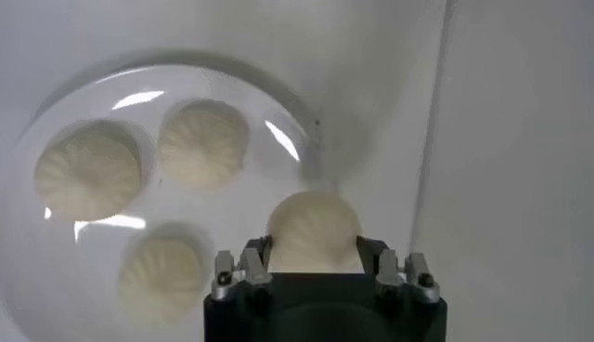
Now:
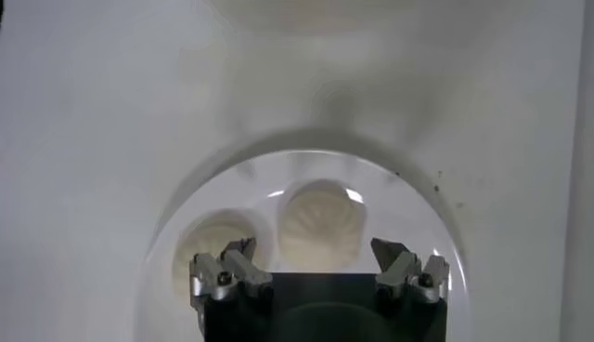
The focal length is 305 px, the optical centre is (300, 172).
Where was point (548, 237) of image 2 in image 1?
[406, 174]
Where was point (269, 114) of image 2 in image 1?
[158, 30]
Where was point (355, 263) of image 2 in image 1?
[233, 179]
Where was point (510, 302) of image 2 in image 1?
[371, 226]
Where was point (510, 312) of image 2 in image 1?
[370, 235]
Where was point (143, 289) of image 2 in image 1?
[1, 193]
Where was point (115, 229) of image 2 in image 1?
out of view
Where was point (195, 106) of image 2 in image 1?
[73, 7]
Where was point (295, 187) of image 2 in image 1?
[180, 104]
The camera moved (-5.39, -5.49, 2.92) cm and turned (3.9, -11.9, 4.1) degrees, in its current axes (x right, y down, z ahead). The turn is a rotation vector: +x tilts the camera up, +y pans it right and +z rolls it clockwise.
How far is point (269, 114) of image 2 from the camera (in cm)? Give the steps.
Same point in image 1: (158, 30)
Lens distortion: small
Without the rotation = (158, 30) rotated by (-3.9, 11.9, -4.1) degrees = (224, 71)
Disparity in x = 224 - 269 = -45 px
Pixels from centre = 224 - 300 = -76 px
Depth = (focal length * move right - pixels from centre * move ahead) / disparity = (305 * (-5.39) - (-76) * 2.92) / (-45) = (-1643.95 - (-221.92)) / (-45) = -1422.03 / (-45) = 31.6 cm
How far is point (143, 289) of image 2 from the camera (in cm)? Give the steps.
Same point in image 1: (1, 193)
Lens distortion: small
Without the rotation = (1, 193) rotated by (-3.9, 11.9, -4.1) degrees = (106, 225)
Disparity in y = 225 - 289 = -64 px
Pixels from centre = 225 - 172 = 53 px
Depth = (focal length * move down - pixels from centre * move ahead) / disparity = (305 * (-5.49) - 53 * 2.92) / (-64) = (-1674.45 - 154.76) / (-64) = -1829.21 / (-64) = 28.6 cm
